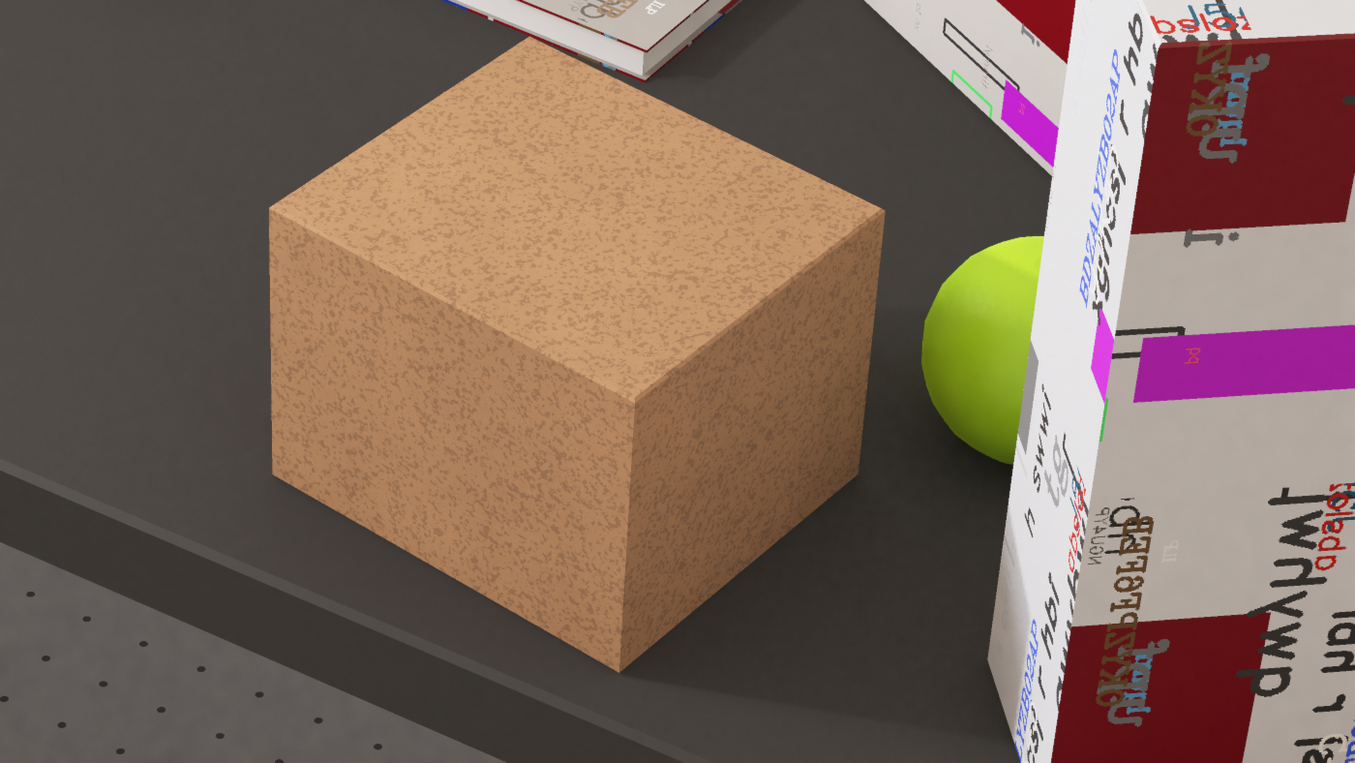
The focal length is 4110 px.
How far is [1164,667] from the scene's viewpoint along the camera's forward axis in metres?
0.974

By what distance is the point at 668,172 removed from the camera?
3.457 ft

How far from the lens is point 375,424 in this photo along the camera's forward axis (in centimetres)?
105.1

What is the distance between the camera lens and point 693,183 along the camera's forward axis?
3.448 feet

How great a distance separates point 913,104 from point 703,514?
243 millimetres

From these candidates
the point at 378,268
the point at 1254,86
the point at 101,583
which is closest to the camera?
the point at 1254,86

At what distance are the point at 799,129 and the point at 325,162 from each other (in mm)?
142

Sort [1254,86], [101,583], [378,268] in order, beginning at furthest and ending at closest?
[101,583] → [378,268] → [1254,86]

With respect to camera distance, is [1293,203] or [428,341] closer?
[1293,203]

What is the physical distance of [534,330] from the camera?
1000 millimetres

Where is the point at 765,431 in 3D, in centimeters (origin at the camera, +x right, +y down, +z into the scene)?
(2.2, 1.3, 104.5)

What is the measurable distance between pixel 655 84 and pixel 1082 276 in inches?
13.06

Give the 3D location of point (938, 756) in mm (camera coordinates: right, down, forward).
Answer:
(65, 93, 1020)

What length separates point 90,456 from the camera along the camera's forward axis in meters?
1.093

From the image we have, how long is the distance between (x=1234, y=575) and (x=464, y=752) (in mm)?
1030

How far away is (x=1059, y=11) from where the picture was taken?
1.184m

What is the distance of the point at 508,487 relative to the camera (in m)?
1.028

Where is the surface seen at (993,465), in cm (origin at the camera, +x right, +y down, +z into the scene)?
(8.5, 2.3, 110.9)

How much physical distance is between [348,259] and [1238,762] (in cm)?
25.2

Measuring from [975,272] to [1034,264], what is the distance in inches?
0.63

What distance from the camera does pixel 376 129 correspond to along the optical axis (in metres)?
1.216

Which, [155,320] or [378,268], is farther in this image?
[155,320]
